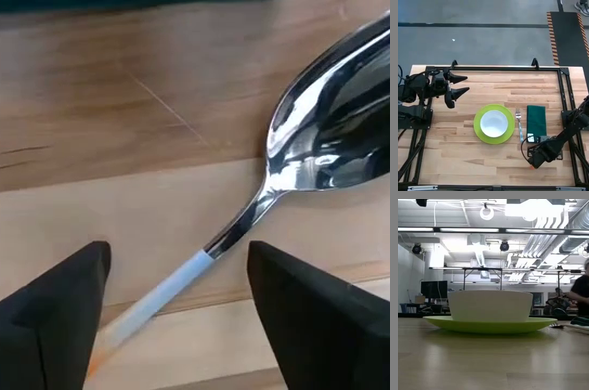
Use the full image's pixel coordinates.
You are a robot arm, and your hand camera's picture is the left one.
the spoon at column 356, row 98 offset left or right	48 millimeters right
